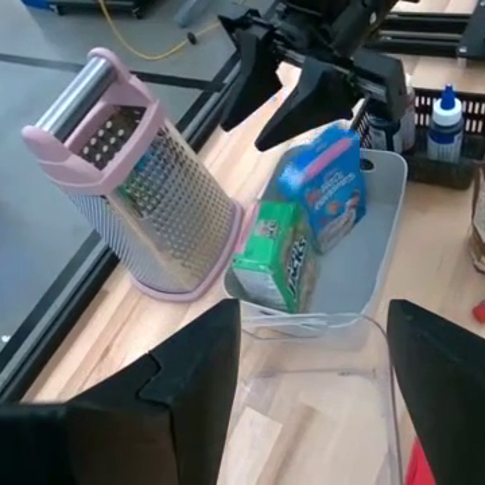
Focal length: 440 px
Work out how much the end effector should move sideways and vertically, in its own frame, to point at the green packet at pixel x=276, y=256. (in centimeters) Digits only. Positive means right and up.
-1.1, -7.8
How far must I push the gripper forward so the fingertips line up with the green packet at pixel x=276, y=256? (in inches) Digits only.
9.7
